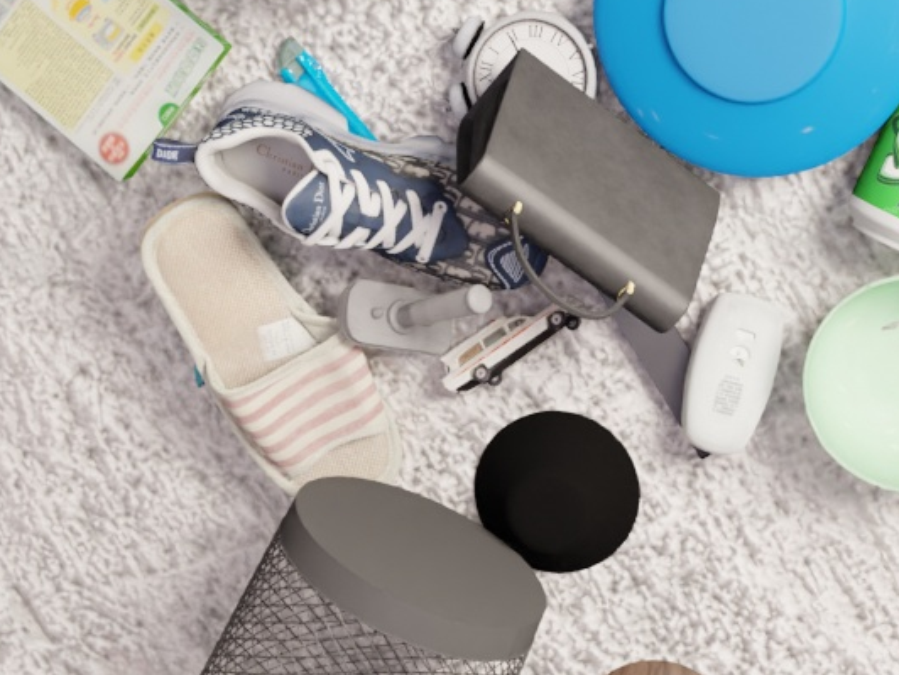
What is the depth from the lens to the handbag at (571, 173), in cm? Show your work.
Edge pixels: (459, 121), (696, 289)
True span parallel to the image plane ≈ 18.7 cm
Span in pixels = sqrt((696 - 459)^2 + (289 - 121)^2) = 291 px
Focal length ≈ 1550 px
Depth = focal length * true span / span in pixels = 1550 * 18.7 / 291 = 99.6 cm
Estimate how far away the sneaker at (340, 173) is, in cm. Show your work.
Edge pixels: (157, 140), (526, 278)
True span parallel to the image plane ≈ 26.9 cm
Span in pixels = sqrt((526 - 157)^2 + (278 - 140)^2) = 394 px
Depth = focal length * true span / span in pixels = 1550 * 26.9 / 394 = 105.8 cm
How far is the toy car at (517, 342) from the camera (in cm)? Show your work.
Edge pixels: (444, 388), (563, 310)
True span parallel to the image plane ≈ 10.3 cm
Span in pixels = sqrt((563 - 444)^2 + (388 - 310)^2) = 142 px
Depth = focal length * true span / span in pixels = 1550 * 10.3 / 142 = 112.4 cm
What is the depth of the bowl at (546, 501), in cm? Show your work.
Edge pixels: (474, 492), (640, 492)
True span parallel to the image plane ≈ 12.0 cm
Span in pixels = 640 - 474 = 166 px
Depth = focal length * true span / span in pixels = 1550 * 12.0 / 166 = 112.0 cm
